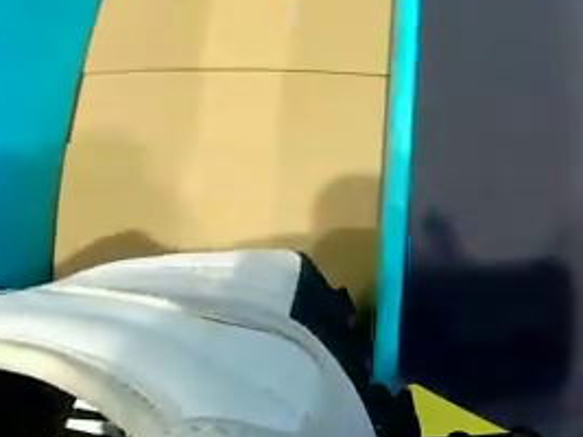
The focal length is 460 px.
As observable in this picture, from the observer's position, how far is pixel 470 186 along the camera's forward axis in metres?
0.326

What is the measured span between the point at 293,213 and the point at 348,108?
8.9cm

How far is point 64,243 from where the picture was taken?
375 millimetres

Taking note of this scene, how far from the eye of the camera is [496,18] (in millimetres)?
329

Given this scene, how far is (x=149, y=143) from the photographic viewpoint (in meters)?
0.367

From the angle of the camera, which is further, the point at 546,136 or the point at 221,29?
the point at 221,29

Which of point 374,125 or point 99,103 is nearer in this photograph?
point 374,125

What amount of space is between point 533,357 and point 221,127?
0.304m

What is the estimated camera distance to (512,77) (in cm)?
32.5

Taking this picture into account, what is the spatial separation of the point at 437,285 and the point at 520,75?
0.181 m

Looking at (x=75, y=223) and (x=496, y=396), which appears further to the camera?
(x=75, y=223)

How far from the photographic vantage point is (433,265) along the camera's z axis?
0.328 metres

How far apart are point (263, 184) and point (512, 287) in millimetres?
204

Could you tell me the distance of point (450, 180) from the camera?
32.9cm

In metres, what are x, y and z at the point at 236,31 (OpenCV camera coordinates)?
(-0.049, -0.153, 0.360)

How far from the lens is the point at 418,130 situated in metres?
0.336

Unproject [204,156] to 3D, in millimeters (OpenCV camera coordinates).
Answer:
(-69, -48, 358)

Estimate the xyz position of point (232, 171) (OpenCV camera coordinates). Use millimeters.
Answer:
(-46, -36, 353)

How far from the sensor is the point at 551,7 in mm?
321

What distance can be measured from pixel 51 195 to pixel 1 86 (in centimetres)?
11.1

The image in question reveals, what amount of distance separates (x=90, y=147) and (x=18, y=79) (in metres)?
0.091
